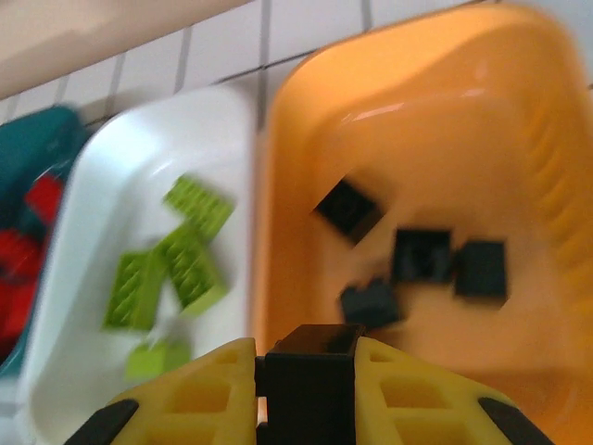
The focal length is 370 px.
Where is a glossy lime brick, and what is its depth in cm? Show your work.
Position in the image: (196, 278)
Opposite edges: (171, 278), (212, 258)
Span in pixels = sqrt((212 - 171)^2 + (278 - 258)^2) = 46 px
True span: about 3.3 cm
Depth = focal length * true span / span in pixels = 370 * 3.3 / 46 = 26.5 cm
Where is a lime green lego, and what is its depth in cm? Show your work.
Position in the image: (207, 209)
Opposite edges: (187, 219), (210, 189)
Span in pixels = sqrt((210 - 187)^2 + (219 - 189)^2) = 38 px
True span: about 3.1 cm
Depth = focal length * true span / span in pixels = 370 * 3.1 / 38 = 30.2 cm
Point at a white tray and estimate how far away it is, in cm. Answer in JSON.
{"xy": [198, 132], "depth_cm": 30.4}
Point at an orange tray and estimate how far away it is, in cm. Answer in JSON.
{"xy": [456, 111], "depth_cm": 25.0}
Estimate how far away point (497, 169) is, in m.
0.228
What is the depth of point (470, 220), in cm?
22.4
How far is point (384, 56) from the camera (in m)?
0.233
